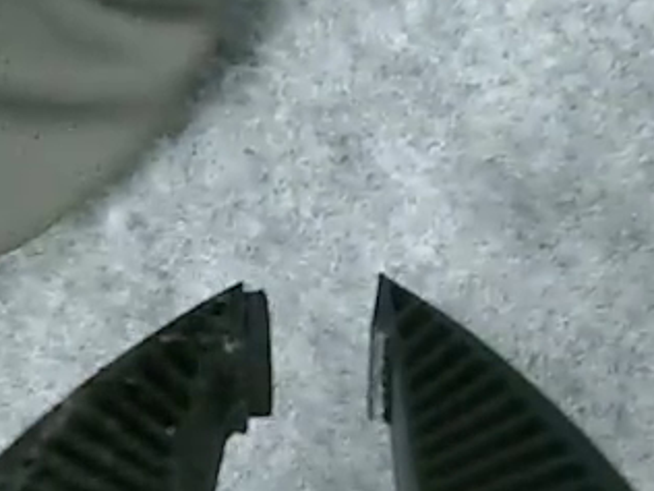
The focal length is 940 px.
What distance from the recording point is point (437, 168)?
0.531 feet

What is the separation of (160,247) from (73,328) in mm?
25

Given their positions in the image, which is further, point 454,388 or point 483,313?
point 483,313

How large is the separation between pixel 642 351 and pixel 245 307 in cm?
8.6

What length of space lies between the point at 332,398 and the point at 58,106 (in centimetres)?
7.7

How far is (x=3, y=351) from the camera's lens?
0.599ft

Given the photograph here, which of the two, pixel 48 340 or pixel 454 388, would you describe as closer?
pixel 454 388

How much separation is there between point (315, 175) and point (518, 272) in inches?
1.63

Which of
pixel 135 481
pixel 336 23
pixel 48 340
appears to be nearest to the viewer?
pixel 135 481

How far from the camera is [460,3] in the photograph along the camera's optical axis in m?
0.148

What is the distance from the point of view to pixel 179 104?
0.515 ft

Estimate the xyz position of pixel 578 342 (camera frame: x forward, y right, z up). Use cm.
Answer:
(17.9, 4.7, -1.8)

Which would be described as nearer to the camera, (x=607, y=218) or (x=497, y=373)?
(x=497, y=373)

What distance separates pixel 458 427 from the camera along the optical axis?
0.105m

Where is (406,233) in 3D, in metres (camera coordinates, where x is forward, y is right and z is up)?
(0.168, 0.014, 0.002)

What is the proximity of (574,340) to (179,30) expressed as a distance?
0.093 metres

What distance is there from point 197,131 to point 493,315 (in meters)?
0.064

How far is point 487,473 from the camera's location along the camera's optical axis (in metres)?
0.097

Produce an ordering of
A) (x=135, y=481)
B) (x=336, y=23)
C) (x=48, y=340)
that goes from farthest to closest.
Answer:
(x=48, y=340), (x=336, y=23), (x=135, y=481)

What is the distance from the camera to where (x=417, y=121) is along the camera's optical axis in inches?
6.21

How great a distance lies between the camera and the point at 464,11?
14.8 centimetres

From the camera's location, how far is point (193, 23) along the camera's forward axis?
147mm

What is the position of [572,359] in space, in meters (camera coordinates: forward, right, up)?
(0.180, 0.047, -0.022)
